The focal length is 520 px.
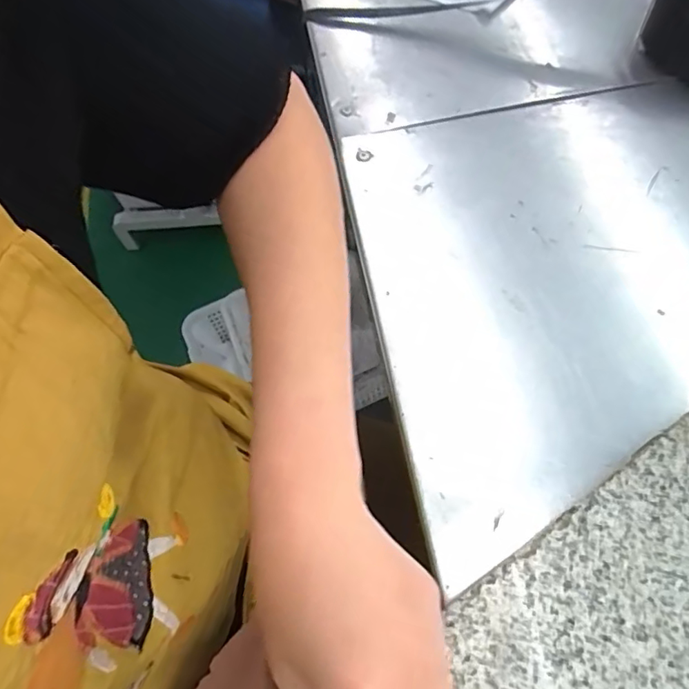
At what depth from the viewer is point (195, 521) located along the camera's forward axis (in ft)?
1.005

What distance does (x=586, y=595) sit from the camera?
23.9 cm

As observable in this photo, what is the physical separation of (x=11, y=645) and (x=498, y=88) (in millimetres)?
461

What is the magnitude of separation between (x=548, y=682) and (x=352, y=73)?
18.25 inches

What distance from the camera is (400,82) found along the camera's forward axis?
1.482 feet

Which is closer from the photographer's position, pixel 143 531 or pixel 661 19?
pixel 143 531

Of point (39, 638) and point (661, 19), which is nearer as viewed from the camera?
point (39, 638)

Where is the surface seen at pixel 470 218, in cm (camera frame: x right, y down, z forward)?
(9.4, -9.3, 38.2)

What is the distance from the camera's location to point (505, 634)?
237mm

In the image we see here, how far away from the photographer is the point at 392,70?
0.462 meters

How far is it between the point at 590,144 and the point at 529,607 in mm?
333

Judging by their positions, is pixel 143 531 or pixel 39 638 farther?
pixel 143 531

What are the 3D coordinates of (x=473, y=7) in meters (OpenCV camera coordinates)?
(0.118, -0.303, 0.475)

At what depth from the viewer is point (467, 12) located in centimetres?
47.6

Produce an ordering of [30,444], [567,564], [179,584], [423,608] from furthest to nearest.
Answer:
[179,584] → [567,564] → [423,608] → [30,444]

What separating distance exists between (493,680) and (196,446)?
21.5 cm

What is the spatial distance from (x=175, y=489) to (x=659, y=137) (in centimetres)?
42.3

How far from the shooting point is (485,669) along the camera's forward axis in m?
0.232

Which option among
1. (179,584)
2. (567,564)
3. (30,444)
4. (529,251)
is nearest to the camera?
(30,444)

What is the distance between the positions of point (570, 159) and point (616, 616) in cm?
31.3

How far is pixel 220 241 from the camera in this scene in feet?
4.016

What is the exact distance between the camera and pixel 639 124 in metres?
0.393

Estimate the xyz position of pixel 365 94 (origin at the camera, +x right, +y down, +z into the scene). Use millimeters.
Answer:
(20, -209, 448)
